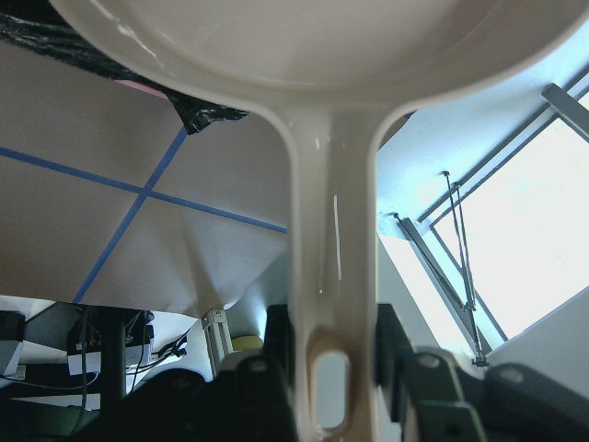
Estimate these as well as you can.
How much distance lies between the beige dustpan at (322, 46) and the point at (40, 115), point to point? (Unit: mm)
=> Looks like 328 millimetres.
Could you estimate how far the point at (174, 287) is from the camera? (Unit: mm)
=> Roughly 653 millimetres.
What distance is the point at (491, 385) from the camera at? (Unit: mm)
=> That's 103 millimetres.
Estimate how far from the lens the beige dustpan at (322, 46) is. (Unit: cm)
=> It's 19.2 centimetres away.
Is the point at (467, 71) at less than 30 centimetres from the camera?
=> Yes
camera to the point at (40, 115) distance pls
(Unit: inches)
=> The camera is 15.7 inches from the point at (40, 115).
